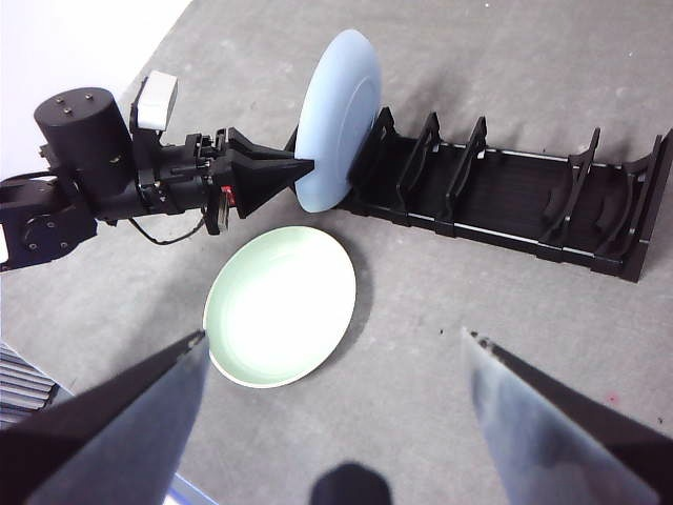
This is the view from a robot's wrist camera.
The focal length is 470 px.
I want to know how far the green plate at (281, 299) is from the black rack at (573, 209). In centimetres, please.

Around 34 cm.

